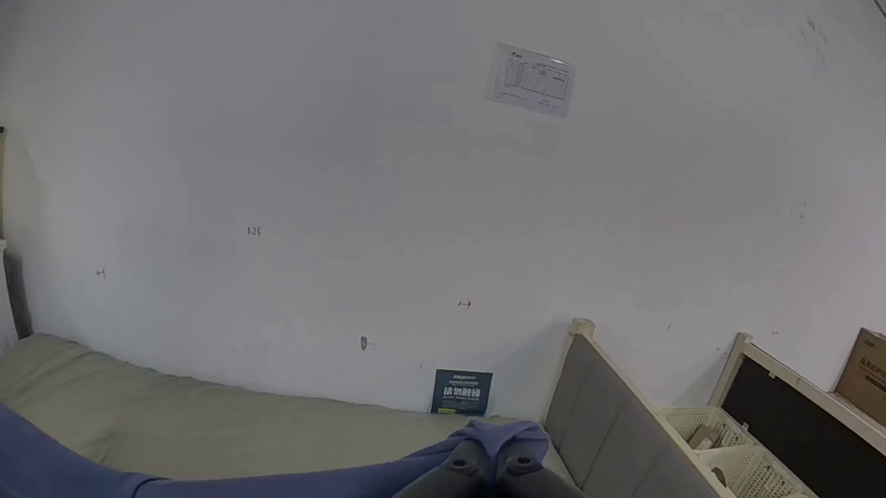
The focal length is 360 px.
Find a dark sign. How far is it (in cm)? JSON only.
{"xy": [461, 393], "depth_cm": 110.4}
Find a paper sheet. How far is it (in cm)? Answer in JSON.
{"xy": [531, 80], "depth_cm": 86.3}
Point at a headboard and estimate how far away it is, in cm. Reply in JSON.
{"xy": [622, 455], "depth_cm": 67.9}
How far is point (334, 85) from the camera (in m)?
0.766
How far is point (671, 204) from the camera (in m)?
1.060
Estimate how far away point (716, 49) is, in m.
0.916
